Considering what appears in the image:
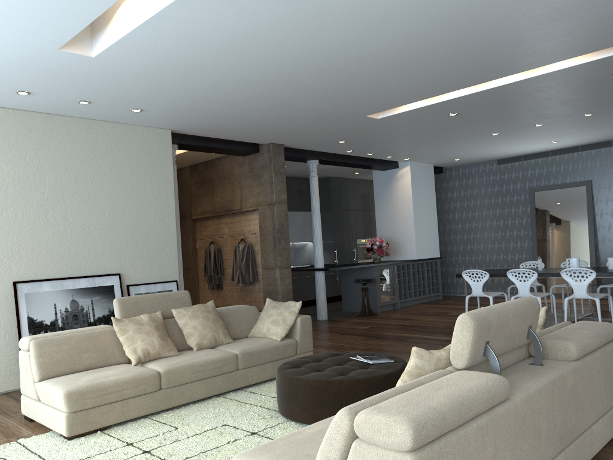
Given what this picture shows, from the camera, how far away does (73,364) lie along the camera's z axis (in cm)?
436

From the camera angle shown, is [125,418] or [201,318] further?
[201,318]

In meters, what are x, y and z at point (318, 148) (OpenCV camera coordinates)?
(0.21, -1.39, 9.12)

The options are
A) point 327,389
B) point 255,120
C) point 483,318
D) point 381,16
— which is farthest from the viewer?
point 255,120

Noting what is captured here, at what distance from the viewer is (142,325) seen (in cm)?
477

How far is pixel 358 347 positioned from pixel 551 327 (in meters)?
3.57

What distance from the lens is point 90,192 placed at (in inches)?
247

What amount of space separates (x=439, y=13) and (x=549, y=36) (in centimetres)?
126

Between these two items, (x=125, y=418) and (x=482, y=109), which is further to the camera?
(x=482, y=109)

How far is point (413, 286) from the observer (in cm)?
1116

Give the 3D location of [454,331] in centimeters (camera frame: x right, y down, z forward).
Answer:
(69, 47, 247)

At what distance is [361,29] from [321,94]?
5.64ft

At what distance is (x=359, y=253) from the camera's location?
43.6ft

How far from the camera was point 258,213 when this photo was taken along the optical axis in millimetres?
8780

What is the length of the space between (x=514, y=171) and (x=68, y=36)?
9.70 metres

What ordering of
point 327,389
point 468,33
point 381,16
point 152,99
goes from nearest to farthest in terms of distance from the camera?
point 327,389
point 381,16
point 468,33
point 152,99

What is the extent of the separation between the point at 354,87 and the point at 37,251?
388 centimetres

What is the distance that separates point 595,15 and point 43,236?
18.8 feet

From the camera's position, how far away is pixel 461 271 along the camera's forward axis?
40.4 ft

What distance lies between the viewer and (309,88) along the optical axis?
5686mm

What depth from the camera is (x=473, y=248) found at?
12.1 metres

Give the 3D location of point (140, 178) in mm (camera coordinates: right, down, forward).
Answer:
(-2107, -649, 6734)

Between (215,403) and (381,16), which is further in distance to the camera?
(215,403)
